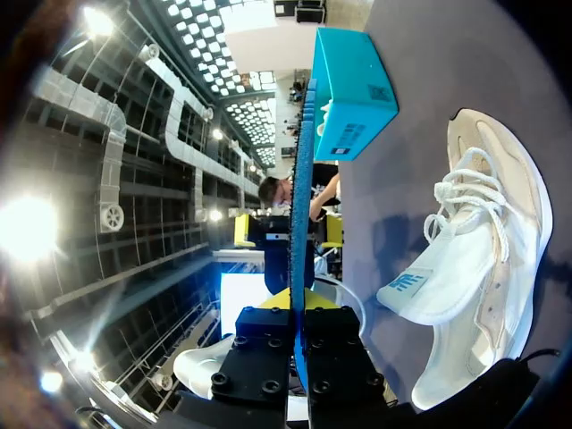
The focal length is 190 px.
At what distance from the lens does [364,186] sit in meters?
0.561

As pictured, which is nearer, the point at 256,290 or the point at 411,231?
the point at 411,231

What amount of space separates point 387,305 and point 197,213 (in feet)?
25.280

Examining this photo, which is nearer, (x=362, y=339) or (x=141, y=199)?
(x=362, y=339)

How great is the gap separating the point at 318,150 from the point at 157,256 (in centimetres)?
638.7

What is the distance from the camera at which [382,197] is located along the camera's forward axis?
43.9cm

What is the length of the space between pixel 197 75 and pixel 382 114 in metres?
8.023

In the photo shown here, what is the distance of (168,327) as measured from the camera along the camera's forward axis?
4482 millimetres

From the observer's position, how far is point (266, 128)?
7686mm

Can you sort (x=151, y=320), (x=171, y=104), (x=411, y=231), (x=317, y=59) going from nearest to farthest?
(x=411, y=231)
(x=317, y=59)
(x=151, y=320)
(x=171, y=104)

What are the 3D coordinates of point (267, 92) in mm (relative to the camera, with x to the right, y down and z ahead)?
(-1288, -5329, 6512)

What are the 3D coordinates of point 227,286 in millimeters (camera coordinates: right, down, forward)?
(-768, 722, 1845)

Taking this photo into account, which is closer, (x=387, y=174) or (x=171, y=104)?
(x=387, y=174)

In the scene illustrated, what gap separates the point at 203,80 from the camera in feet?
17.275

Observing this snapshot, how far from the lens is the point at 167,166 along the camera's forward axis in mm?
5027

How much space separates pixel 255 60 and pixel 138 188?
16.390ft

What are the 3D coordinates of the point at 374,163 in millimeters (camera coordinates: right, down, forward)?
(205, -154, 466)

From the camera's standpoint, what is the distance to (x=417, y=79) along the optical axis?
205mm

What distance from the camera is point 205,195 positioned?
7186 millimetres

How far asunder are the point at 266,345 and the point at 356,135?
47.8 cm

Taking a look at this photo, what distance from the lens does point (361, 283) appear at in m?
0.613

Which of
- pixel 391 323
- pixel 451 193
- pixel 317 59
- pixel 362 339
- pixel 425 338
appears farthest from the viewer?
pixel 362 339

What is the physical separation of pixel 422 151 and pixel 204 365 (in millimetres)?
655
